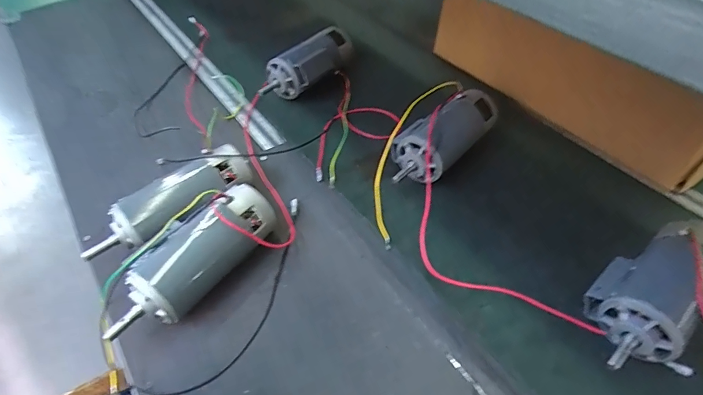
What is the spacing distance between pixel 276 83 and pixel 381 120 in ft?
0.71

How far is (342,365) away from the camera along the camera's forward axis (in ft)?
1.56

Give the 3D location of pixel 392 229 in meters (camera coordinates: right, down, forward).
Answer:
(0.059, 0.046, 0.606)

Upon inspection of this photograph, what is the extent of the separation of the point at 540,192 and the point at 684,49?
43.4 cm

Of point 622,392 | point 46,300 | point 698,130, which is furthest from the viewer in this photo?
point 46,300

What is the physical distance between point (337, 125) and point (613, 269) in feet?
1.58

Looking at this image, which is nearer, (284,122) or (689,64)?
(689,64)

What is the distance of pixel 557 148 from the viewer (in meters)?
0.63

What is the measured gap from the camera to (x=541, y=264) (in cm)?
57.3

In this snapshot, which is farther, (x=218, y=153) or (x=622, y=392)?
(x=218, y=153)

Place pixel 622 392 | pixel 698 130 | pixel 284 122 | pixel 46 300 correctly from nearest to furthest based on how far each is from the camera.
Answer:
pixel 622 392, pixel 698 130, pixel 284 122, pixel 46 300

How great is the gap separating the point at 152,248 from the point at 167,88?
1.549 feet

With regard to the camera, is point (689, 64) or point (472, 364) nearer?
point (689, 64)

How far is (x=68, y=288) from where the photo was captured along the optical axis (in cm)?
166.9

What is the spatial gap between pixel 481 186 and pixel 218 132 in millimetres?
455

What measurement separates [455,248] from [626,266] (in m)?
0.20

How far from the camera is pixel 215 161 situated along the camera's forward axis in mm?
599

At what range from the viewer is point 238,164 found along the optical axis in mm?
615

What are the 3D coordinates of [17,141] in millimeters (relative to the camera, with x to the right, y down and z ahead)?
(-1454, -243, 1838)

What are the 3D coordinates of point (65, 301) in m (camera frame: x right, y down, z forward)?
(-1.150, 0.417, 1.694)

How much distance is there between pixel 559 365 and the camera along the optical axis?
46.8cm

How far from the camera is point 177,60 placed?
2.992 ft

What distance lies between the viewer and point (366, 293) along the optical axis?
1.744 ft
